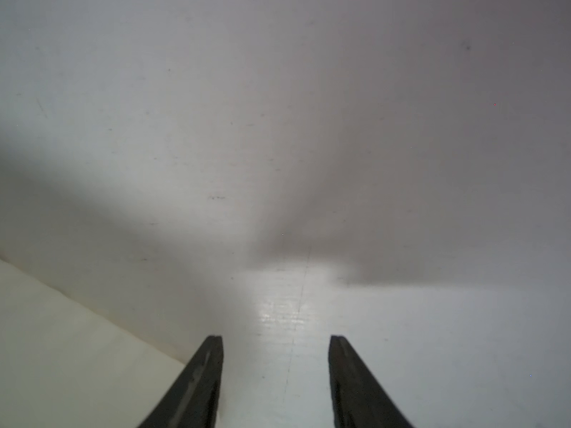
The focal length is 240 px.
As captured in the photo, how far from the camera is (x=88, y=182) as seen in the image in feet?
0.367

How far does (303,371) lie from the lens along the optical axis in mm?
130

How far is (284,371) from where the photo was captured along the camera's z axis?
0.131 m

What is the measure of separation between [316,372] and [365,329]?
0.035 meters

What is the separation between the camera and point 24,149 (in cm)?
11.0

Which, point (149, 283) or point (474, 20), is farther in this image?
point (149, 283)

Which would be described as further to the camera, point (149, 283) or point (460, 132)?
point (149, 283)

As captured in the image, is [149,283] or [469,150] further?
[149,283]

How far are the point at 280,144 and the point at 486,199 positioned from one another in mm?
87

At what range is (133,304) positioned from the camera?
0.418 ft

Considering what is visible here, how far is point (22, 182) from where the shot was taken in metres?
0.113

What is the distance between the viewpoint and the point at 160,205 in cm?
11.3

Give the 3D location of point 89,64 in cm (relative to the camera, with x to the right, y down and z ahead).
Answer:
(-8.7, -6.2, 10.0)

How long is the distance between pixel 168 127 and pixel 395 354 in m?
0.149

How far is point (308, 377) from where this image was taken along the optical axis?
13.1cm

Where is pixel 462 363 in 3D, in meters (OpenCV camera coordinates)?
(0.084, 0.067, 0.122)

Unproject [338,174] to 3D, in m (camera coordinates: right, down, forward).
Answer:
(0.022, -0.016, 0.106)

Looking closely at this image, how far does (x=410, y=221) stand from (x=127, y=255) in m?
0.138

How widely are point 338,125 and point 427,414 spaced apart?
144mm

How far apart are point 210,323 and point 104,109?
0.111 meters

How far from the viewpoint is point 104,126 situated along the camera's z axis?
4.16 inches
